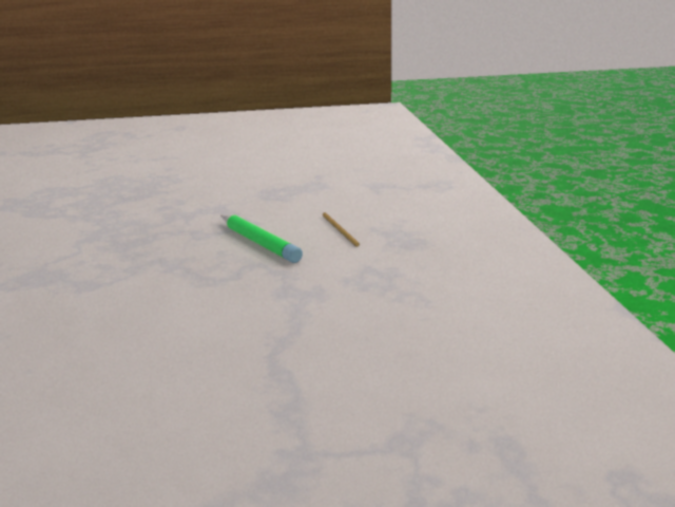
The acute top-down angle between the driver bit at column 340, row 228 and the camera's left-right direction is 69°.
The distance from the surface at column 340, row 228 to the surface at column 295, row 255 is 5.5 cm.
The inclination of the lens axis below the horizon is 23°.
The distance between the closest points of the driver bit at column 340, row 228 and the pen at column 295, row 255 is 3.7 cm.
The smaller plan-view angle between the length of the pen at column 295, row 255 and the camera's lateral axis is 53°.
